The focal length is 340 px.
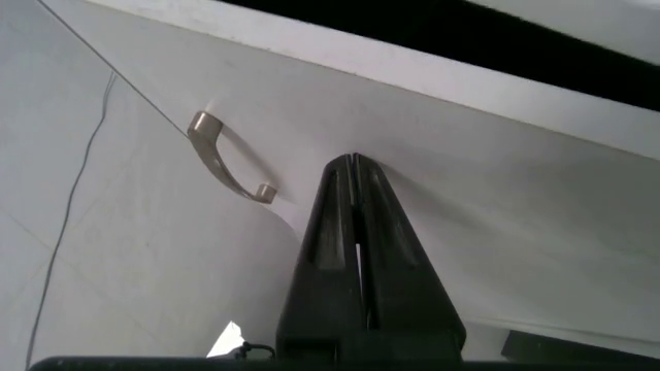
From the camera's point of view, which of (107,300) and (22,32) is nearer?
(107,300)

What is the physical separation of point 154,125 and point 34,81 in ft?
1.92

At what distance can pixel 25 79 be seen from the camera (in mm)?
1311

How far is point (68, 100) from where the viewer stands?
1.25 metres

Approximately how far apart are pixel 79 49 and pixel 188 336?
1188mm

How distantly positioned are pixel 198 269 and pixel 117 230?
0.31 metres

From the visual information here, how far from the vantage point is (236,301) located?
0.94 metres

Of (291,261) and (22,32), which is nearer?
(291,261)

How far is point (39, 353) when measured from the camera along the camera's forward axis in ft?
3.10

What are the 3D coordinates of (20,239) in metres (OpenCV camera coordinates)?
(-0.991, 0.180, 1.079)

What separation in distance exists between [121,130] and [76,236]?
38.2 centimetres

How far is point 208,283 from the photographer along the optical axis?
0.97 meters

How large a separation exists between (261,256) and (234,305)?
0.15 m

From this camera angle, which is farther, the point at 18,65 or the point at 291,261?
the point at 18,65

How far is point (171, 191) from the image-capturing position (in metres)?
1.07

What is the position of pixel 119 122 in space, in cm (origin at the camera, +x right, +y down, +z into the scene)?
(-74.2, -22.1, 119.4)

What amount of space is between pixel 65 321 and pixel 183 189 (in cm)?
50.2

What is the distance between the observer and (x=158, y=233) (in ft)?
3.39

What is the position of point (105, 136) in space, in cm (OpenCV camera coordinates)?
(-78.0, -16.7, 117.8)

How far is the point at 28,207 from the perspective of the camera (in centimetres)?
111.4

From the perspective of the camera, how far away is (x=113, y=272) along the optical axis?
1.01 m
